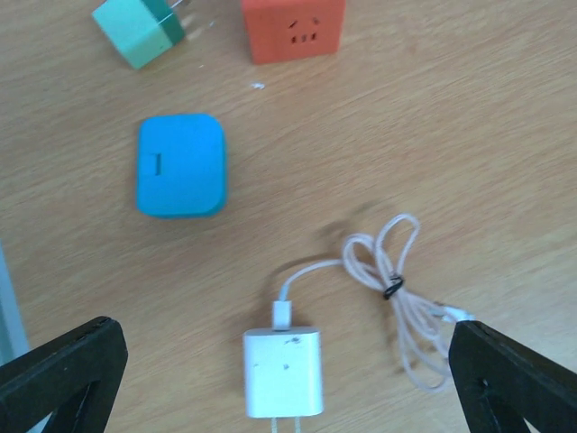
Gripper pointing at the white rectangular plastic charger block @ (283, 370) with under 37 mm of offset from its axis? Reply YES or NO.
NO

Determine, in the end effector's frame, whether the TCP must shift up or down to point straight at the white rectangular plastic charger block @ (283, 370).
down

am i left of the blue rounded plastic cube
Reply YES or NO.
NO

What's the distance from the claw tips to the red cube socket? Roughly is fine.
approx. 186 mm

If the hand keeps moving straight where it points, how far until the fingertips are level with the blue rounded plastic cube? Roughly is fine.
approx. 140 mm

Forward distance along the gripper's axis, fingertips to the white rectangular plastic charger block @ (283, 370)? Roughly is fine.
approx. 60 mm

